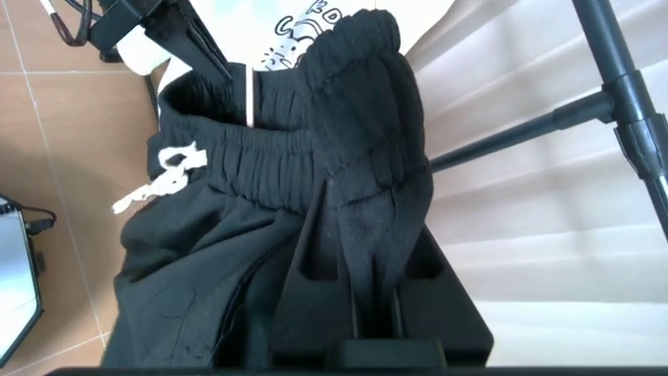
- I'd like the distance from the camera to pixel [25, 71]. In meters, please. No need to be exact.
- The camera is 1.02 meters from pixel [25, 71].
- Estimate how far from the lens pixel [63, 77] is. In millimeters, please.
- Close to 1077 millimeters.
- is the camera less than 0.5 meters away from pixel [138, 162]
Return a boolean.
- false
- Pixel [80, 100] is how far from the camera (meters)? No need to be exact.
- Roughly 1.09 meters.
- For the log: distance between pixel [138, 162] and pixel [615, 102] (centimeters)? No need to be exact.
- That's roughly 126 centimeters.
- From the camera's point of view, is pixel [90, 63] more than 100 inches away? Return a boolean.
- false
